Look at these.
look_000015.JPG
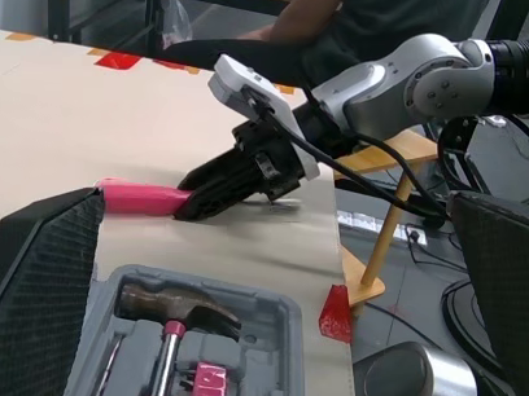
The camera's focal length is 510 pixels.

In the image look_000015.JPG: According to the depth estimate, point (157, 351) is 28.1 cm from the camera.
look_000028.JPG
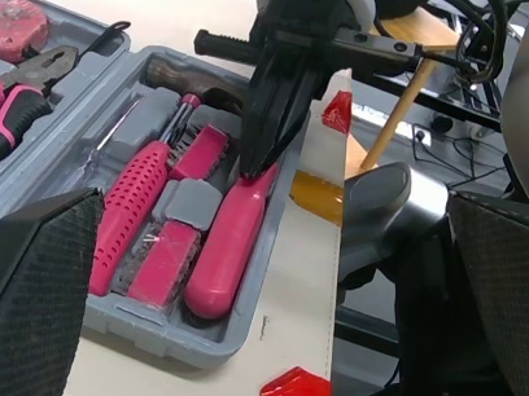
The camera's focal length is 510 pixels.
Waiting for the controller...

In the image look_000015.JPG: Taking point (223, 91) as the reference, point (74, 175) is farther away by 7.5 cm.
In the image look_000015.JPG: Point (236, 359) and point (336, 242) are 16.8 cm apart.
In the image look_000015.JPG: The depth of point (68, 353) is 8.2 cm.
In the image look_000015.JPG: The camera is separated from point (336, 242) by 42.7 cm.
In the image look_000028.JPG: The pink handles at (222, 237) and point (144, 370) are 6.7 cm apart.
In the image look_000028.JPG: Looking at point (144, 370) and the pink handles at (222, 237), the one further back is the pink handles at (222, 237).
